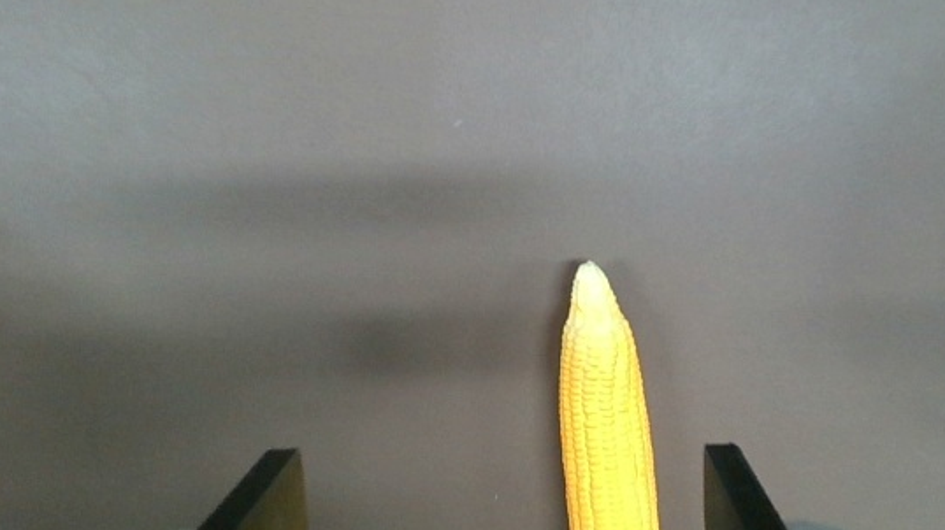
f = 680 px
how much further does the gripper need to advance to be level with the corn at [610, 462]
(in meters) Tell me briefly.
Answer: Roughly 0.161 metres ahead of the tips.
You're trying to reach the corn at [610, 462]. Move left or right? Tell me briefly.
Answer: From what I can see, right.
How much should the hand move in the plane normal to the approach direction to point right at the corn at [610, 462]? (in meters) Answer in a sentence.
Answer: The gripper should go 0.042 metres to the right and 0.084 metres down.
